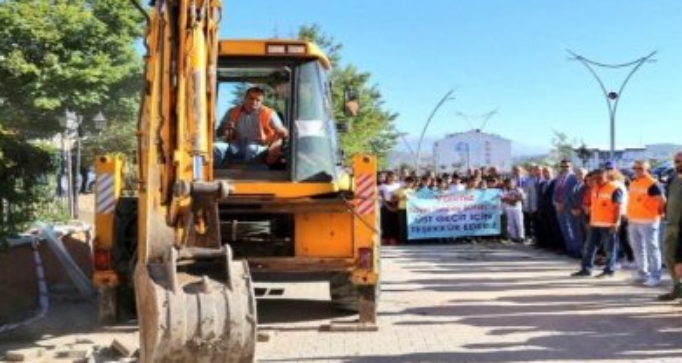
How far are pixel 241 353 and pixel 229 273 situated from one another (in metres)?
0.53

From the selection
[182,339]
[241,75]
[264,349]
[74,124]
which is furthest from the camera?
[74,124]

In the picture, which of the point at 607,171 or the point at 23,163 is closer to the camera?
the point at 23,163

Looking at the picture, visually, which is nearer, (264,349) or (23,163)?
(264,349)

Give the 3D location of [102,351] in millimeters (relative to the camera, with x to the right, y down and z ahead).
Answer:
(-1958, 1403, 7344)

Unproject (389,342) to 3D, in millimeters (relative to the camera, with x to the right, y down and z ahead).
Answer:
(463, 1524, 8146)

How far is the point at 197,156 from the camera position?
19.3 feet

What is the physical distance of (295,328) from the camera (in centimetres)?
911

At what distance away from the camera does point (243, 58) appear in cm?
922

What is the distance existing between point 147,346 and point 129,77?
31843mm

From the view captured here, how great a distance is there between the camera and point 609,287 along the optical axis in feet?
37.7

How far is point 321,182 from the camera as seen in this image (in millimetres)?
8817

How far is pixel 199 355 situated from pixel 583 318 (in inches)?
205

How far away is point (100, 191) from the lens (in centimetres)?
932

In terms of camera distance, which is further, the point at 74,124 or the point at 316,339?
the point at 74,124

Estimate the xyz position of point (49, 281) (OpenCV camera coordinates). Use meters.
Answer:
(-3.66, 1.27, 11.32)

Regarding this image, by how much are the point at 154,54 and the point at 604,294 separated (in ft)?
23.4

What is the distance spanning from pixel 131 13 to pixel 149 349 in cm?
3230

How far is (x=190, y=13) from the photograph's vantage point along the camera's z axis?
588 centimetres

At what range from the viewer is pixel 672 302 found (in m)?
9.89

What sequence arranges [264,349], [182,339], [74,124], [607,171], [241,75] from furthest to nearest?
[74,124] > [607,171] > [241,75] > [264,349] > [182,339]

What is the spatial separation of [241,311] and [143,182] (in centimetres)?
105

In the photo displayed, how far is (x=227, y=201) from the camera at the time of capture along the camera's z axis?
855cm
